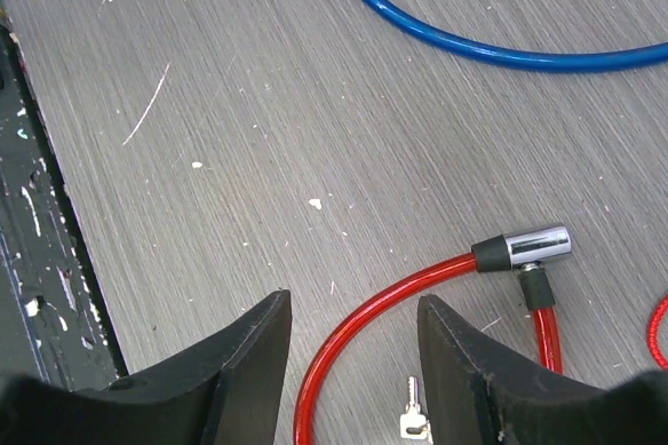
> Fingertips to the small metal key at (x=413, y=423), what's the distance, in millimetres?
It's 188 millimetres.
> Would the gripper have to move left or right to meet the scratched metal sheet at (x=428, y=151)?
Right.
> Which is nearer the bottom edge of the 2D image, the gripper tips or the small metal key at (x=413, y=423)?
The small metal key at (x=413, y=423) is nearer the bottom of the 2D image than the gripper tips.
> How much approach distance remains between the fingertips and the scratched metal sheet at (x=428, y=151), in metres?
0.185 metres in the pointing direction.
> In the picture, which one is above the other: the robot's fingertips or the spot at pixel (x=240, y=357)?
The robot's fingertips appear above the spot at pixel (x=240, y=357) in the picture.
